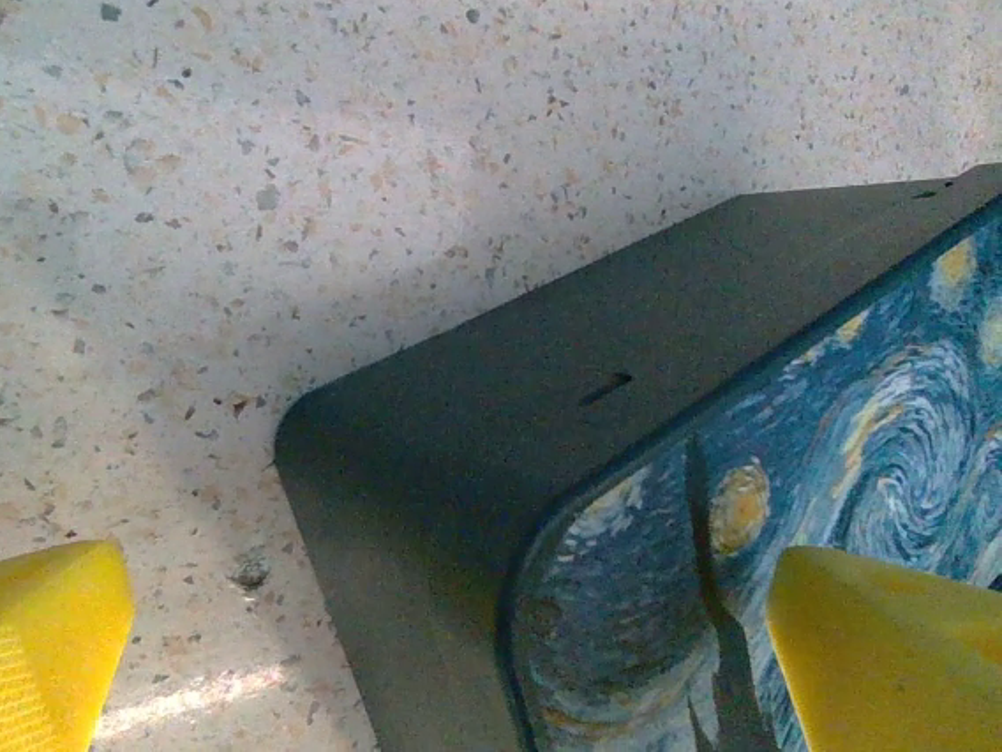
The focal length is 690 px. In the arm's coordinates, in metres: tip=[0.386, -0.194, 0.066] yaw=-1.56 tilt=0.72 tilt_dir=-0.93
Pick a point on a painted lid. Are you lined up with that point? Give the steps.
Painted lid: pixel (861, 436)
Where the gripper would land if it went straight down: (446, 579)
Gap right in the picture: about 0.063 m
Gap up in the picture: about 0.016 m
Picture right, in the arm's axes = (cos(yaw), sin(yaw)) = (cos(-1.56), sin(-1.56)) = (0.011, -1.000)
Picture up, in the arm's axes = (-sin(yaw), cos(yaw)) = (1.000, 0.011)
Move = gap right * picture right + gap up * picture up = 0.063 * (0.011, -1.000) + 0.016 * (1.000, 0.011) = (0.017, -0.063) m
New position = tip + move = (0.386, -0.194) + (0.017, -0.063) = (0.403, -0.257) m
Length of the move = sqrt(0.017^2 + (-0.063)^2) = 0.065 m
Lined up (within 0.02 m)? 0.065 >= 0.02, so no
